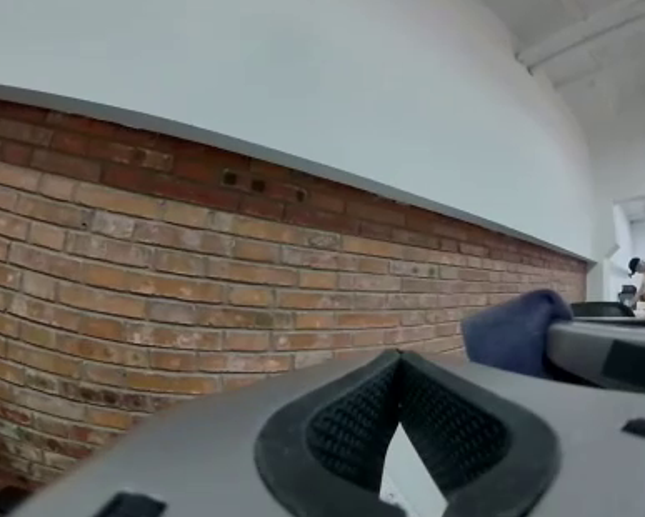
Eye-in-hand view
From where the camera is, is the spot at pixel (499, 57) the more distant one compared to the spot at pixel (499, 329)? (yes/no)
yes
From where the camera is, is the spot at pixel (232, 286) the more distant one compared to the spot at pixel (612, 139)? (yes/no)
no
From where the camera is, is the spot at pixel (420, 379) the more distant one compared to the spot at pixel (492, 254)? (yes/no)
no
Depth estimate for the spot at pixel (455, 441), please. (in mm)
64 millimetres
